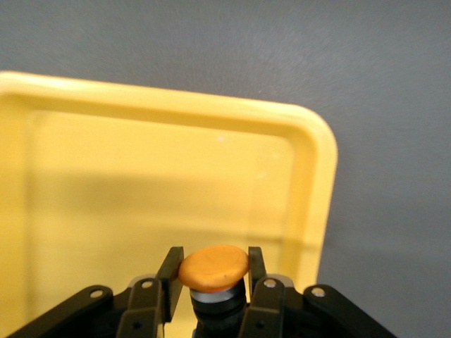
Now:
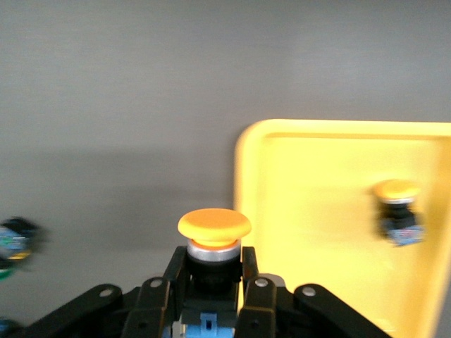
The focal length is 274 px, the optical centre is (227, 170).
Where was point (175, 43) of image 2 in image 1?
out of view
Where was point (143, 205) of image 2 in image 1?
out of view
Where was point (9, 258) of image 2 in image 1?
out of view
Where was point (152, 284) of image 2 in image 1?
on the gripper
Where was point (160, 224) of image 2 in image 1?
out of view
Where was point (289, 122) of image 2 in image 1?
[45, 79]
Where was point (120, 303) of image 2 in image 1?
on the gripper
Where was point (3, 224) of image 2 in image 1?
out of view
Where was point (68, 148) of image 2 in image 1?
out of view
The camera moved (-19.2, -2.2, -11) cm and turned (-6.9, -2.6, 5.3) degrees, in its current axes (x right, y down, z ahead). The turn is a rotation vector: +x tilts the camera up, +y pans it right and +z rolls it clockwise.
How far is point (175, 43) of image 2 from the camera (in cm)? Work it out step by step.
In image 1: out of view, so can't triangulate
Depth ≈ 30.2 cm
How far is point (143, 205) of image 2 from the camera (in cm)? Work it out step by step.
In image 1: out of view, so can't triangulate
Depth ≈ 35.6 cm
